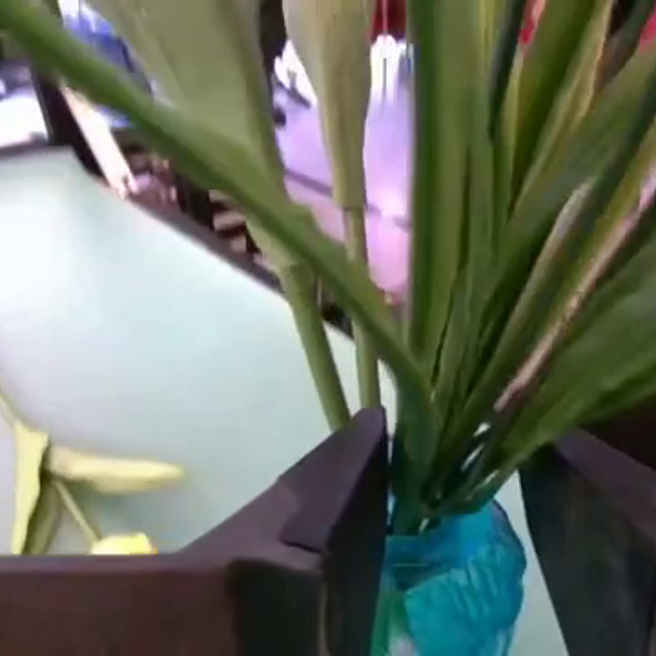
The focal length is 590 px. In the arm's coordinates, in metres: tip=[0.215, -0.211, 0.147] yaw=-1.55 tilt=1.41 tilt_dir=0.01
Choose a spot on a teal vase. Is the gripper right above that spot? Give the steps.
Teal vase: at (451, 582)
Spot straight below the gripper: (452, 436)
Gap right in the image: about 0.000 m
Gap up in the image: about -0.015 m
Image right, in the arm's axes = (cos(yaw), sin(yaw)) = (cos(-1.55), sin(-1.55)) = (0.021, -1.000)
Image up, in the arm's axes = (-sin(yaw), cos(yaw)) = (1.000, 0.021)
Move = gap right * image right + gap up * image up = 0.000 * (0.021, -1.000) + (-0.015) * (1.000, 0.021) = (-0.015, 0.000) m
New position = tip + move = (0.215, -0.211) + (-0.015, 0.000) = (0.200, -0.211) m
Length of the move = sqrt((-0.015)^2 + 0.000^2) = 0.015 m
Lined up (within 0.02 m)? 0.015 < 0.02, so yes
